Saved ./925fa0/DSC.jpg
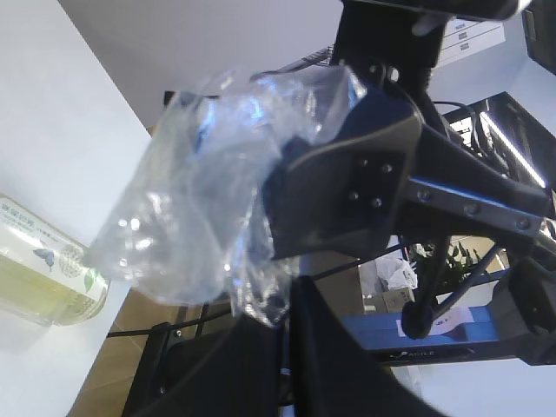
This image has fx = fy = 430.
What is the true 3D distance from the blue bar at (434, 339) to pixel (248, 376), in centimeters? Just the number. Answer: 45.2
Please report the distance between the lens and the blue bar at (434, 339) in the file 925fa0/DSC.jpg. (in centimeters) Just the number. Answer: 46.9
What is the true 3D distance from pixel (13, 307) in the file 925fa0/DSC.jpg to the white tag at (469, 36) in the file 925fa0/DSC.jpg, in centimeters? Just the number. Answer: 236.9
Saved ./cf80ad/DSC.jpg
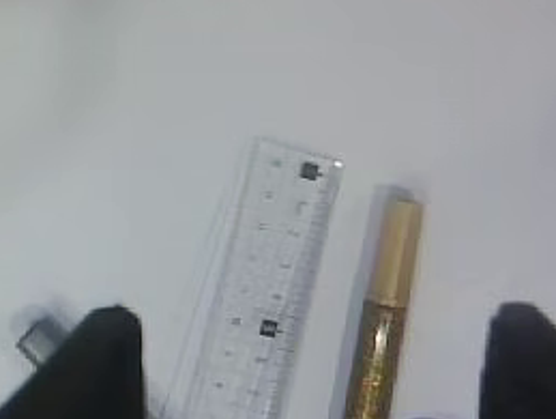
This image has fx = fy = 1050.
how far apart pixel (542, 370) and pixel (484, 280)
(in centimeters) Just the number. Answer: 24.3
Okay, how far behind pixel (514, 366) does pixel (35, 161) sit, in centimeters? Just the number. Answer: 22.1
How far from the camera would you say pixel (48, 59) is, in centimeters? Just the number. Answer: 31.9
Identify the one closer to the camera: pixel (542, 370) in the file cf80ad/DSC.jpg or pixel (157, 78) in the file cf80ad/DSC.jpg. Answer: pixel (542, 370) in the file cf80ad/DSC.jpg
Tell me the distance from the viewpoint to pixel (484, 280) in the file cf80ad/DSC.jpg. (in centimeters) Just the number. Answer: 34.1
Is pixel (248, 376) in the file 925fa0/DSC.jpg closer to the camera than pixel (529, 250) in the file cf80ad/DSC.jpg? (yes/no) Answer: Yes
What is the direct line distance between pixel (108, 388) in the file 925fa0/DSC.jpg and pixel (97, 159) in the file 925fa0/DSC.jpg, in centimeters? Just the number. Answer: 105.0
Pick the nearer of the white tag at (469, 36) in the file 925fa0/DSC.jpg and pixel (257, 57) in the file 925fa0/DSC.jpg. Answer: pixel (257, 57) in the file 925fa0/DSC.jpg
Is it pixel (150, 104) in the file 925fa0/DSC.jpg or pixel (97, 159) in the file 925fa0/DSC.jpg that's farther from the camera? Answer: pixel (150, 104) in the file 925fa0/DSC.jpg
